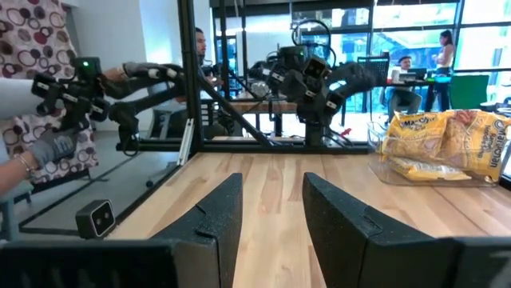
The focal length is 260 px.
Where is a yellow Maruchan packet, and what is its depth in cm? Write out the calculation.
Pixel: (419, 171)
Edge pixels: (388, 166), (468, 179)
Span in the image = √((468 − 388)² + (179 − 166)²) = 81 px
True span ≈ 16.1 cm
Depth = focal length × true span ÷ span in the image = 260 × 16.1 ÷ 81 = 51.7 cm
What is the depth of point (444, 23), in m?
3.231
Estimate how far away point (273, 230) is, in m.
0.380
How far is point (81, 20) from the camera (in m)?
3.230
